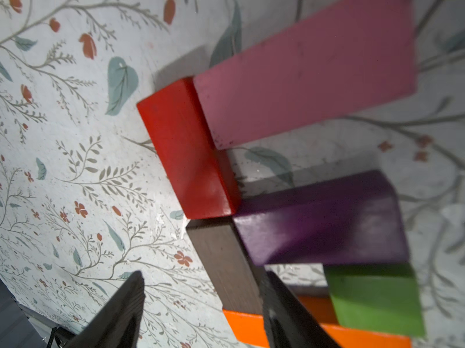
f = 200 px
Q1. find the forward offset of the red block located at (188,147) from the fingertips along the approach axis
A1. 0.020 m

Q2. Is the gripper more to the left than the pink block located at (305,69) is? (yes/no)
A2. yes

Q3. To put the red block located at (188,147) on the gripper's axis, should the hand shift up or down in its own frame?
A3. up

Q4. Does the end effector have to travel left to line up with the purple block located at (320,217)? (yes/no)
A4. no

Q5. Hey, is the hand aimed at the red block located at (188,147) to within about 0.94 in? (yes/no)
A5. no

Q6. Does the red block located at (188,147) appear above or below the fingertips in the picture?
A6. above

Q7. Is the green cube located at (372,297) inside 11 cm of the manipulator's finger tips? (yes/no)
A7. yes

